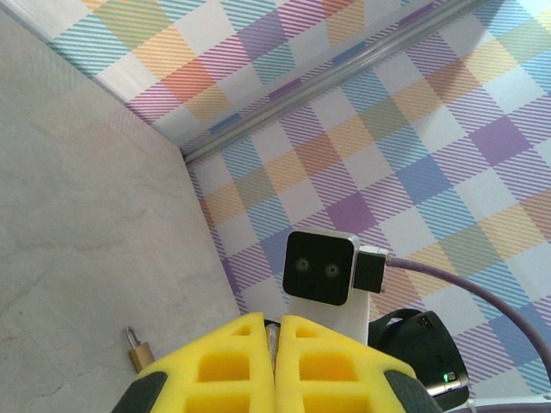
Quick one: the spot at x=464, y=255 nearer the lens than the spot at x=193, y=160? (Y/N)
Y.
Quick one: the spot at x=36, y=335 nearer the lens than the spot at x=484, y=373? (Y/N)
Y.
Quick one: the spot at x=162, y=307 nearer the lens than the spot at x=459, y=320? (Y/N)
Y.
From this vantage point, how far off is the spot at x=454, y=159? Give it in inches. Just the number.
29.0
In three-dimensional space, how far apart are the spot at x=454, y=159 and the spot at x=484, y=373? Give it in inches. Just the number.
17.0
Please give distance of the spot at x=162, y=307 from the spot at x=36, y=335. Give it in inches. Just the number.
7.3
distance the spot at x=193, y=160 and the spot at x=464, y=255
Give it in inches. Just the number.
26.7
